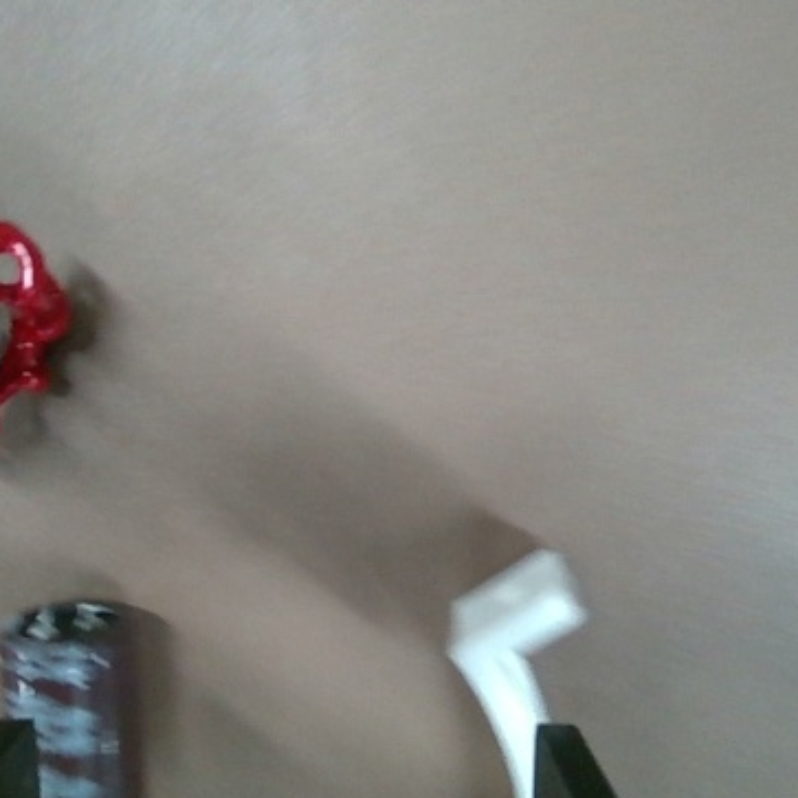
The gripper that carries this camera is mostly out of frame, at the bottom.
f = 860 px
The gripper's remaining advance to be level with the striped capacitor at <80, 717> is 1.1 centimetres.
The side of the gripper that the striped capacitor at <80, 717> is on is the left.
